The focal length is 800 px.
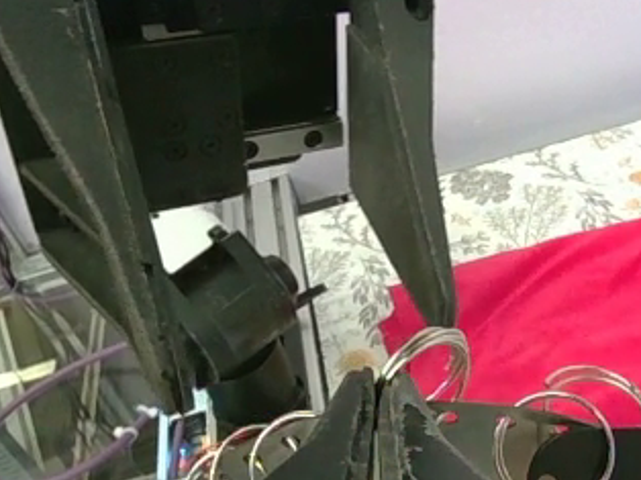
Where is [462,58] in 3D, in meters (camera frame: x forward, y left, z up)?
(0.782, -0.139, 0.176)

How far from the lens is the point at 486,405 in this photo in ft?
0.50

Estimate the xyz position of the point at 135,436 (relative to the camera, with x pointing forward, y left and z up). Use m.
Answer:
(0.611, 0.140, -0.149)

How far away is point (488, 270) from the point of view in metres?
0.62

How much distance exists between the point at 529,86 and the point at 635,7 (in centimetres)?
12.5

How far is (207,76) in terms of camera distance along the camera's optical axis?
0.21m

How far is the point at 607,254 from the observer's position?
0.61 meters

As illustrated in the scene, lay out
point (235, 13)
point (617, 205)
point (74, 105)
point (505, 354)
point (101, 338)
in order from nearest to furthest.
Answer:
point (74, 105) → point (235, 13) → point (505, 354) → point (617, 205) → point (101, 338)

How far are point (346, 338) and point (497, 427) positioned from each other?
486 mm

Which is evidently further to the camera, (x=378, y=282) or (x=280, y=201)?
(x=280, y=201)

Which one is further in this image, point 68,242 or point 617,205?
point 617,205

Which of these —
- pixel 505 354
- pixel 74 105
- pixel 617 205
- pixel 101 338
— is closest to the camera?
pixel 74 105

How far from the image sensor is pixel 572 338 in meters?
0.55

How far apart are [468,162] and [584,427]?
721 mm

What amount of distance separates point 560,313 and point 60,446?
1.298ft

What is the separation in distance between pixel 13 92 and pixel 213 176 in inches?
2.27

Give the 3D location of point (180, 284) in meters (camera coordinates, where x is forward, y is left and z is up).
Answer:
(0.495, 0.085, -0.028)

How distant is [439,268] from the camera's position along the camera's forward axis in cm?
18.3

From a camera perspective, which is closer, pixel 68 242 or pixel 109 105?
pixel 109 105

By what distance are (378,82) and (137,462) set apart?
0.47 metres

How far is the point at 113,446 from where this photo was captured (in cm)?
59.6

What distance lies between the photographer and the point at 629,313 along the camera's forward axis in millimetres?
557

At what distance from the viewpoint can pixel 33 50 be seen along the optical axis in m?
0.17
